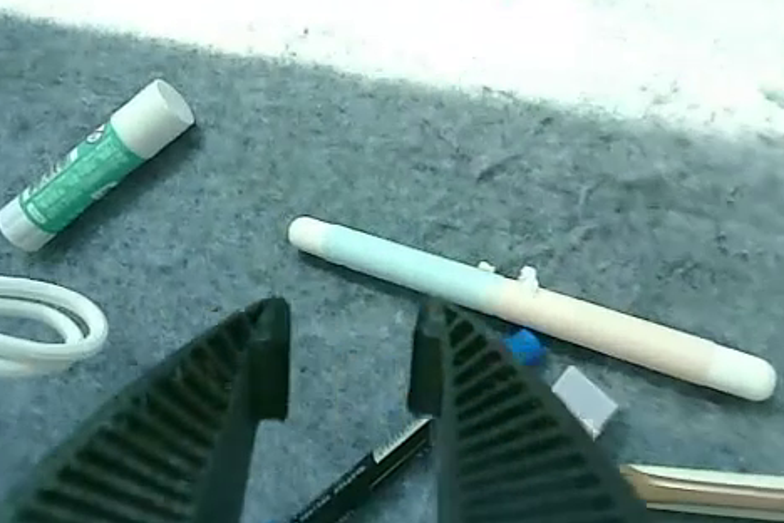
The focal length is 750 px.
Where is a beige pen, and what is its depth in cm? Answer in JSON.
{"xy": [744, 493], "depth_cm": 18.6}
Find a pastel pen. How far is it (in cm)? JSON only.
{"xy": [526, 309], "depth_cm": 21.3}
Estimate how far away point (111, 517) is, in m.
0.081
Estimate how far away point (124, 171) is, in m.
0.269
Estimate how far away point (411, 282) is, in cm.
22.6
